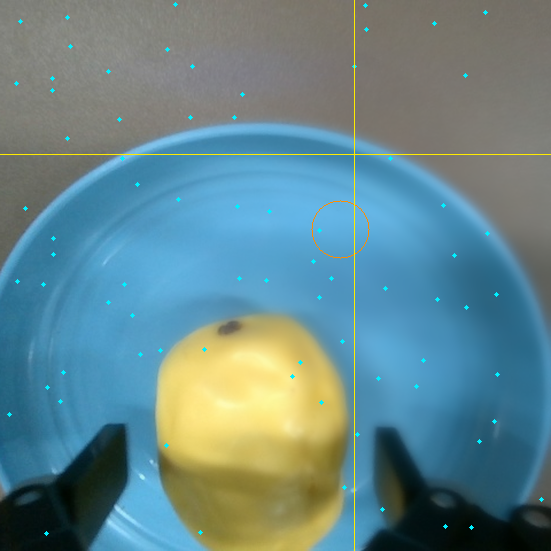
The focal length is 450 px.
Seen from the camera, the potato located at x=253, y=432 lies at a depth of one hundred twenty-seven millimetres.
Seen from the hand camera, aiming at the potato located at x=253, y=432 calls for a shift up.
